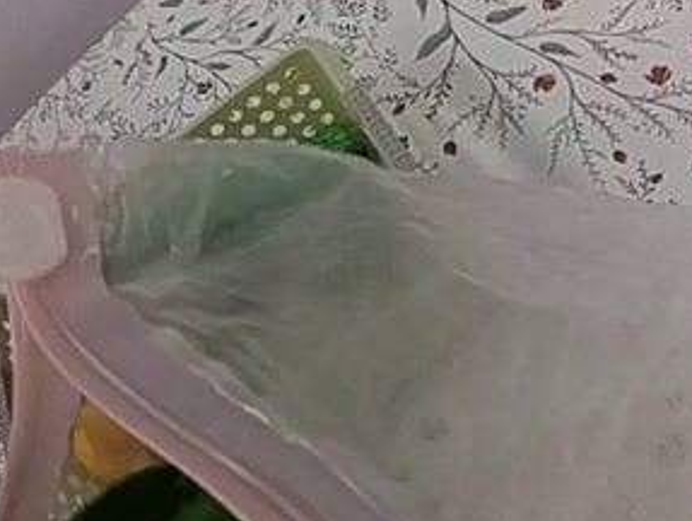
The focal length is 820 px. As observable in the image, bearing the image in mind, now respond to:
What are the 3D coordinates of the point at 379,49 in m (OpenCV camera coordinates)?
(0.023, -0.155, 0.594)

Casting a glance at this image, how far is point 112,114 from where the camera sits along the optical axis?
0.71 m

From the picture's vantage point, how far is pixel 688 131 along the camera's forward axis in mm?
448

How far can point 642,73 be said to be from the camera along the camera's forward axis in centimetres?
48.1

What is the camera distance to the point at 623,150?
1.515ft

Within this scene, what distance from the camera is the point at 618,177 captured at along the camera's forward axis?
454 millimetres

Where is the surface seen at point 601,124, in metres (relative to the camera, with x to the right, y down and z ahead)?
(0.154, -0.084, 0.477)

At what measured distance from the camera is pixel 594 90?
491 mm

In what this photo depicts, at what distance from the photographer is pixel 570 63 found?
51.0 cm

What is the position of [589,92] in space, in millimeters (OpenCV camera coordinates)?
(150, -106, 491)

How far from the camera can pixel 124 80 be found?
73.2 cm

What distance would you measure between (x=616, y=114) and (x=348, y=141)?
0.16 meters

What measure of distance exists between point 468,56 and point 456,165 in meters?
0.09

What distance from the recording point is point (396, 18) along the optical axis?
1.978 feet
